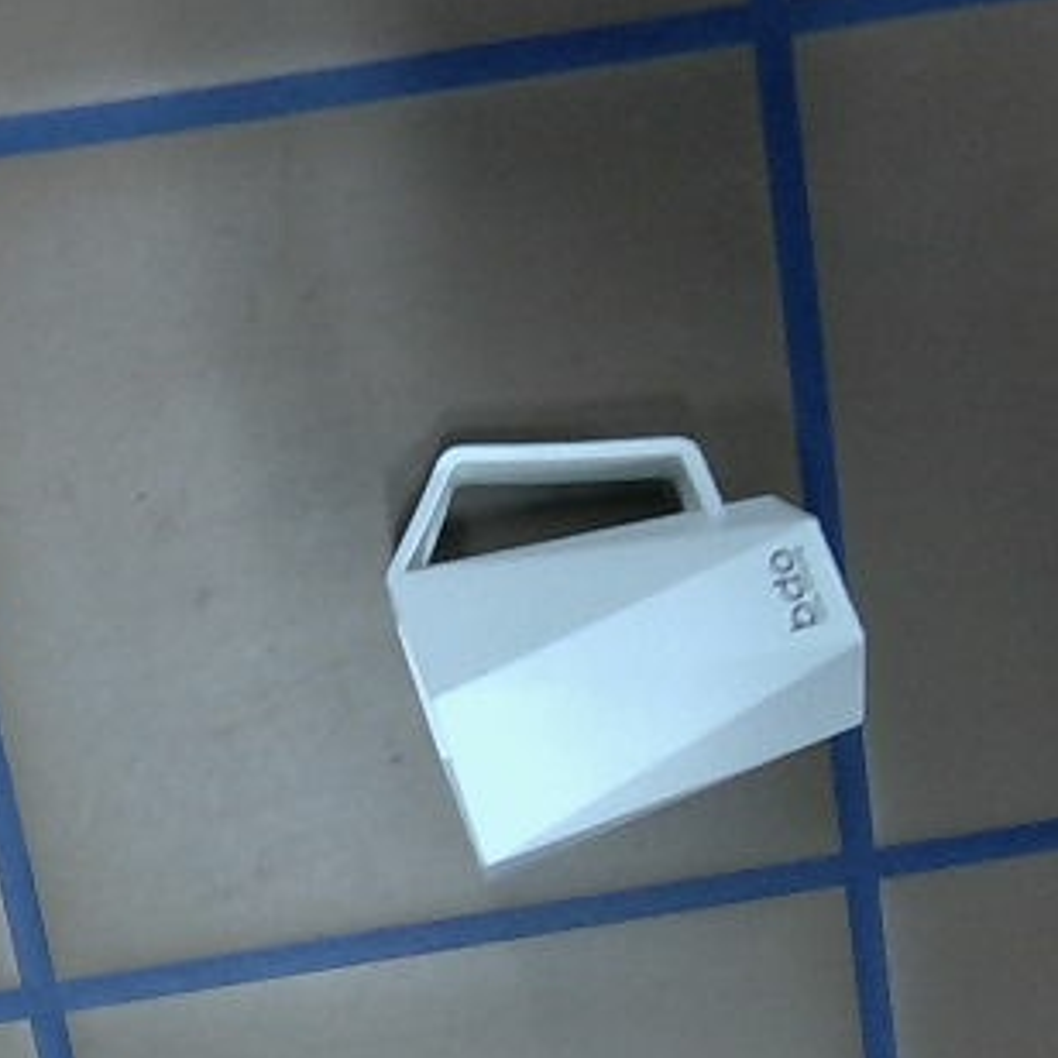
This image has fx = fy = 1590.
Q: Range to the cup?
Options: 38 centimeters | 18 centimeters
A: 38 centimeters
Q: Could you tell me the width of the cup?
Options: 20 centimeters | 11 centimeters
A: 11 centimeters
